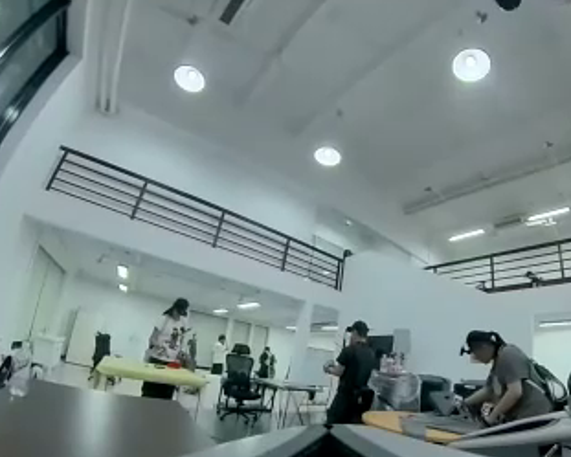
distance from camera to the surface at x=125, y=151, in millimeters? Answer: ~4897 mm.
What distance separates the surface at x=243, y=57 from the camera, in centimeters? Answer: ~510.2 cm.
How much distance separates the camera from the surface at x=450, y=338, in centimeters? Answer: ~343.9 cm.
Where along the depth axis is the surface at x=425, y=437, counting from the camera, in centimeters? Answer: ~107.4 cm.
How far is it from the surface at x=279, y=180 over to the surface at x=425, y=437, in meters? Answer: ~5.907 m.
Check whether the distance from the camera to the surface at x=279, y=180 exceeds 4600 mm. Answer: Yes.
